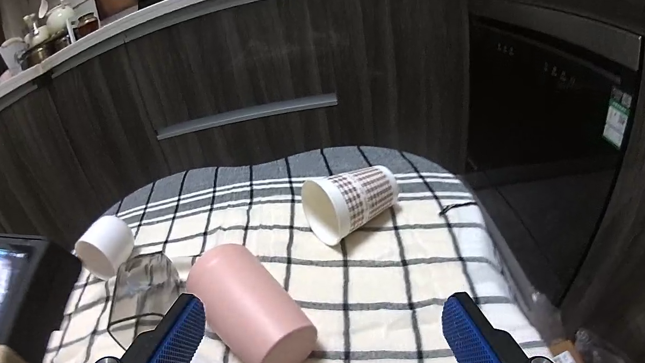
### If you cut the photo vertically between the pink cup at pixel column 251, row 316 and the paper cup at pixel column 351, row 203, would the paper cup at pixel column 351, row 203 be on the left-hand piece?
no

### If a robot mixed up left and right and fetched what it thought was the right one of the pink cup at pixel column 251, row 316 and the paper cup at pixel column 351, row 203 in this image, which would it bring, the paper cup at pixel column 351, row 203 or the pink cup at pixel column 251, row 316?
the pink cup

